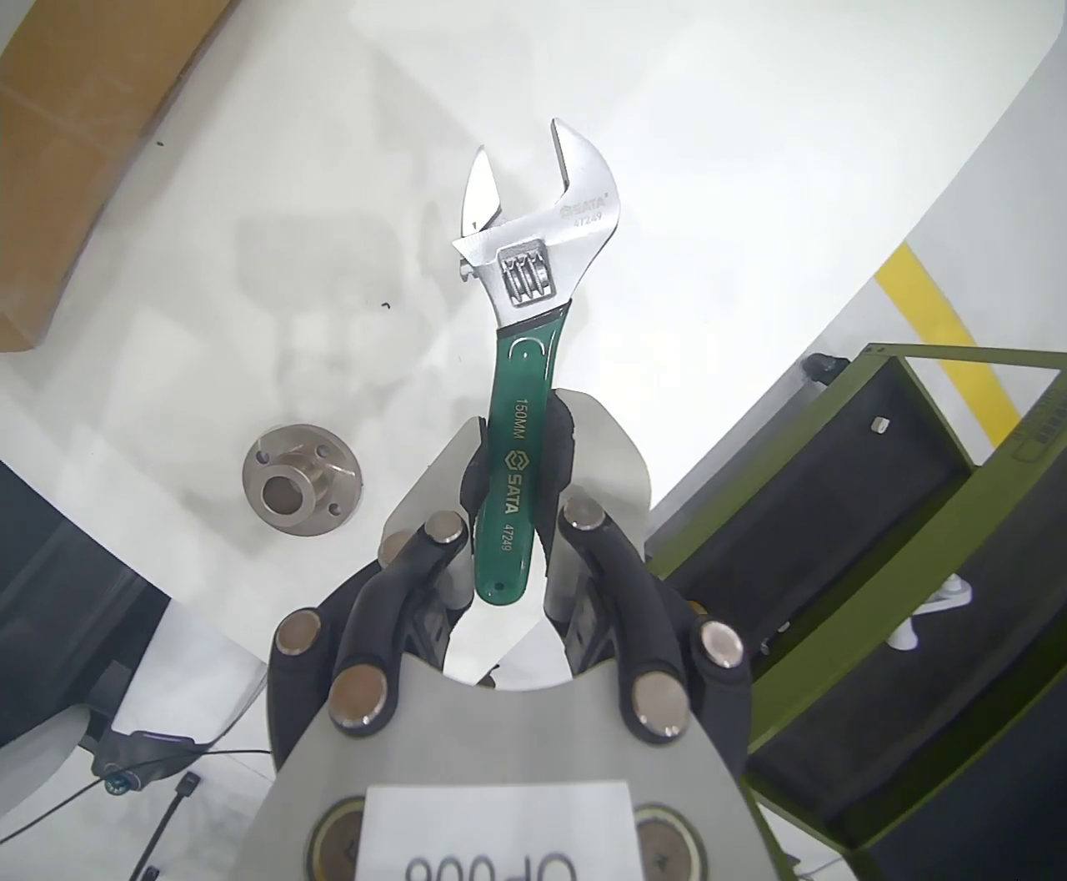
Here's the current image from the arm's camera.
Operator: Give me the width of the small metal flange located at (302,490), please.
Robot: 5.7 centimeters
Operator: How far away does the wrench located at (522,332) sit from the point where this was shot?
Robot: 10.8 centimeters
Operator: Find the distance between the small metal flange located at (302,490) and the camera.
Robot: 18.1 centimeters
